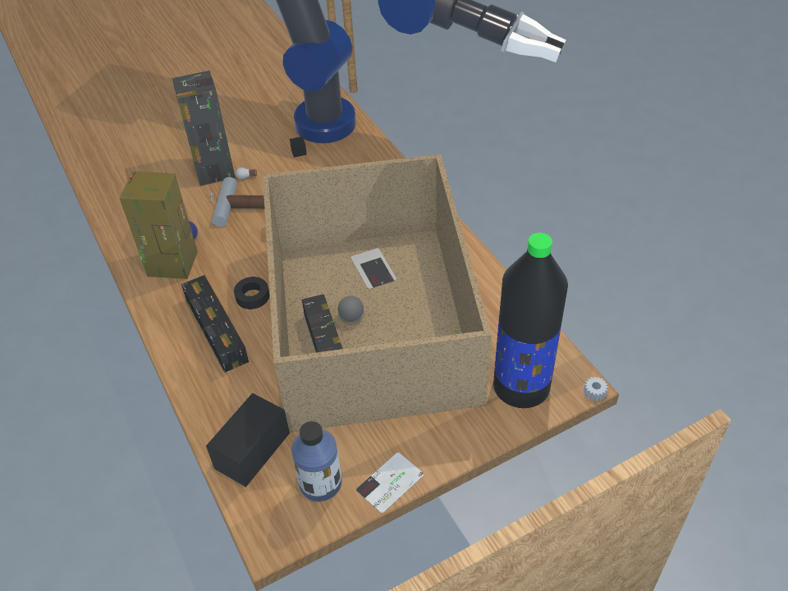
Question: Looking at this photo, what's the depth of the box seen at (248, 439)? Roughly is fine.
Answer: 121 cm.

Question: Which sits in front relative to the camera, the surface at (498, 294) or the block seen at (298, 146)?
Answer: The surface at (498, 294).

Question: If you measured from the camera, would the surface at (749, 93) or the bottle seen at (316, 462) be closer?
Answer: The bottle seen at (316, 462).

Question: Need depth of the gear seen at (595, 388) from the camera. Roughly is fine.
Answer: 133 cm.

Question: What's the depth of the surface at (483, 132) in this frame? Roughly is fine.
Answer: 284 cm.

